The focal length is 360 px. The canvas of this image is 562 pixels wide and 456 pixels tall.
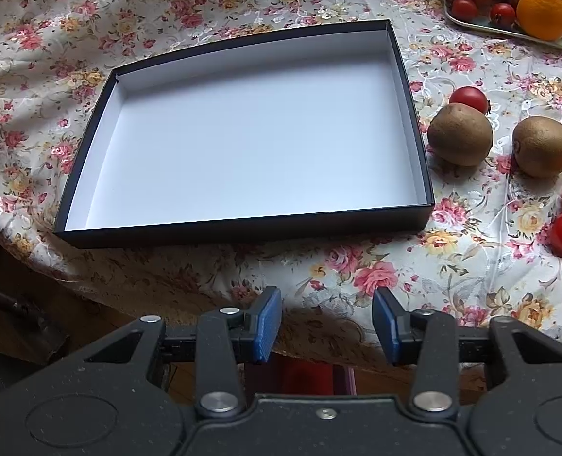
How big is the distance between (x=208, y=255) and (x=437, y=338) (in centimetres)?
23.1

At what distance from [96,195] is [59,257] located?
0.12 metres

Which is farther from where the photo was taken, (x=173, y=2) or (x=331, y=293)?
(x=173, y=2)

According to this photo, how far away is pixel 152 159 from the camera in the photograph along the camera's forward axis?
34.5cm

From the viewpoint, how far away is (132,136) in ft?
1.20

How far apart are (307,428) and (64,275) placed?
44.4 cm

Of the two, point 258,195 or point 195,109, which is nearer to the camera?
point 258,195

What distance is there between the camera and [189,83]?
0.38 meters

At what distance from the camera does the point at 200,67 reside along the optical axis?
37.0 cm

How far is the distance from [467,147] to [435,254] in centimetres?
8.6

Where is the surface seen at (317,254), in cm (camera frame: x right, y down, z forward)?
(2.6, 1.9, 25.7)

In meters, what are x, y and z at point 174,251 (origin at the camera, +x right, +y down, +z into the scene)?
(-0.092, 0.020, 0.303)

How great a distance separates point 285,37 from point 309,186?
166 millimetres

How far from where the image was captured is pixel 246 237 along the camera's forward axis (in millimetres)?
270

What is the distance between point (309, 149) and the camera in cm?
30.6

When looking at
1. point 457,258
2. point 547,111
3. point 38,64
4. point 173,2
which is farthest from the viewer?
point 173,2

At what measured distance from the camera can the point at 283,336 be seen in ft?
0.90

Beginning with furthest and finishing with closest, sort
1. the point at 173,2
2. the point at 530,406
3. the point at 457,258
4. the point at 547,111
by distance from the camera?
the point at 173,2 > the point at 547,111 > the point at 457,258 > the point at 530,406

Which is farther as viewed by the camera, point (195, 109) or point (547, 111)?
point (195, 109)

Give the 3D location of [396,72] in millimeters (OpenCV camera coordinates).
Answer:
(102, -141, 294)

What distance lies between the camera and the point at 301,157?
304mm

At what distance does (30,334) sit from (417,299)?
34.66 inches

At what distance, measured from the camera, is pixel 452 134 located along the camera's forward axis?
242 millimetres
